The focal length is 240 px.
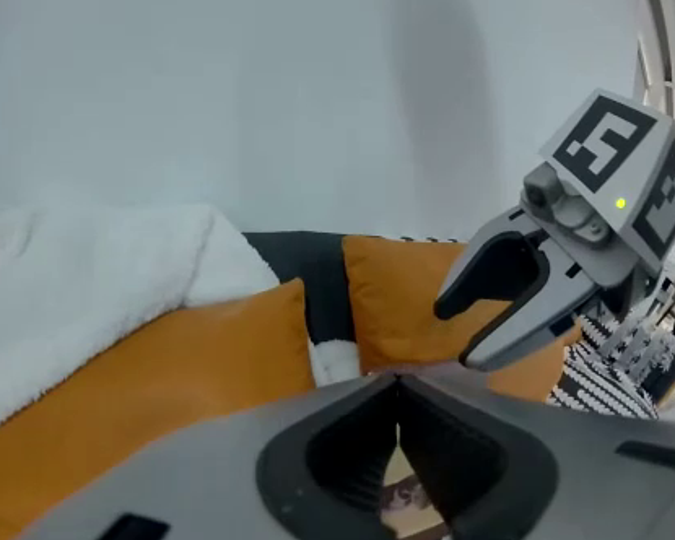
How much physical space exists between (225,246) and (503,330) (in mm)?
293

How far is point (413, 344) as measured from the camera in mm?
307

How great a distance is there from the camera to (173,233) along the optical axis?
25.5 centimetres

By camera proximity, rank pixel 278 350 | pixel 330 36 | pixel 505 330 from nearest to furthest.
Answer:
pixel 505 330, pixel 278 350, pixel 330 36

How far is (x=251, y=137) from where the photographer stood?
31.5cm

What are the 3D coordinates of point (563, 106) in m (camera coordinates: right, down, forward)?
(0.667, -0.508, 0.458)

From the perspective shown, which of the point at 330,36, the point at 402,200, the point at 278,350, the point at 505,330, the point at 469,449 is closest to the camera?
the point at 469,449

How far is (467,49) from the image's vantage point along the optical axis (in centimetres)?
32.6

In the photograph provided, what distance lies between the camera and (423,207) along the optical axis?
1.516 feet

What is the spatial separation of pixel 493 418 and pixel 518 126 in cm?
68.2

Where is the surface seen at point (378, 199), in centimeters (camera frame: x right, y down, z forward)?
(7.0, -12.7, 42.2)

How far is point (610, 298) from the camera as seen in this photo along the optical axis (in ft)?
0.294

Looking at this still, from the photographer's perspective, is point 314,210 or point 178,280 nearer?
point 178,280

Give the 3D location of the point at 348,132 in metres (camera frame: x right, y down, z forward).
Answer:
(0.012, -0.215, 0.353)

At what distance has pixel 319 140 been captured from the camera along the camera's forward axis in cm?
34.6

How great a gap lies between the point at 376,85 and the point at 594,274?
391mm

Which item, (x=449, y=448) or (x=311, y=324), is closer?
(x=449, y=448)

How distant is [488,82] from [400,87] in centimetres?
23.2

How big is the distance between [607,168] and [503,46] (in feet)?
1.820

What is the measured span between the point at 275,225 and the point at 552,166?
14.05 inches

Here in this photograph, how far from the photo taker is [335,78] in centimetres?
30.8

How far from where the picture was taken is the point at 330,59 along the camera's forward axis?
29.2 cm
